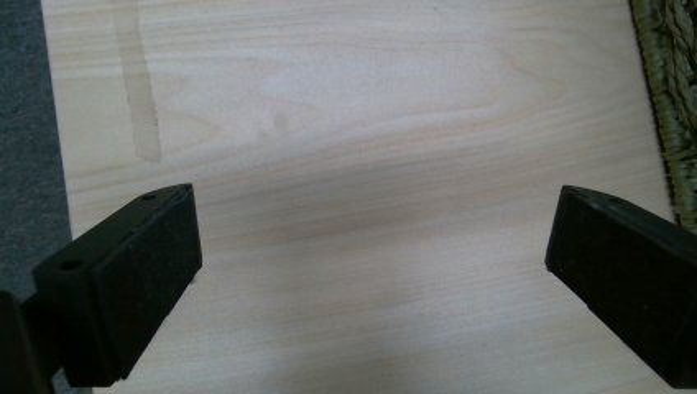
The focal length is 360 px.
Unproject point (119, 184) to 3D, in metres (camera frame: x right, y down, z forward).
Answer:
(-0.090, -0.005, 0.138)

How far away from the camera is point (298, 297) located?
141 millimetres

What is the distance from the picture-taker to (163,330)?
0.446ft

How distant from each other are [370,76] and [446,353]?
0.389 feet

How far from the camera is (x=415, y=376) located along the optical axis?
14.3 cm

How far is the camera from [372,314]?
14.3 cm

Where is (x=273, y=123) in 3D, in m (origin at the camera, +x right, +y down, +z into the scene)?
(-0.030, -0.030, 0.145)

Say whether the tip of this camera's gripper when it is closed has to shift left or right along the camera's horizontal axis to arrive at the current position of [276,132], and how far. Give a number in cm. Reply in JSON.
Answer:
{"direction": "left", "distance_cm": 3.9}

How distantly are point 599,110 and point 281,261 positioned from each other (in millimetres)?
152

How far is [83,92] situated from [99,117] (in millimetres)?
12

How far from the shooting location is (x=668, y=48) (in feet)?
0.479

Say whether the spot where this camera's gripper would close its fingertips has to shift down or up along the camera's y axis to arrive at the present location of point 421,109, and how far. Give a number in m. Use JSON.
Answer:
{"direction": "up", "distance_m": 0.039}

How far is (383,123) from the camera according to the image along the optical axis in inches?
5.83

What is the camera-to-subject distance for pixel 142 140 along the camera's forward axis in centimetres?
14.0

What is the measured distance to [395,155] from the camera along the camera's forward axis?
0.485 feet

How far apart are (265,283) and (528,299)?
0.109 metres

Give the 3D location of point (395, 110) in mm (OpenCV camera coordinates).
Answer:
(19, -36, 149)

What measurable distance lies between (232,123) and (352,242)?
0.068m

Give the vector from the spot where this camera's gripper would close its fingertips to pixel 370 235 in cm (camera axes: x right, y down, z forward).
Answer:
(-0.1, 1.4, 3.4)

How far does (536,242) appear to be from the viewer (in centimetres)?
15.1

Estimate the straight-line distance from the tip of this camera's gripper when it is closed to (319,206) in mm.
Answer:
39

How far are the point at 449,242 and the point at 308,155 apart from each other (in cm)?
6.8
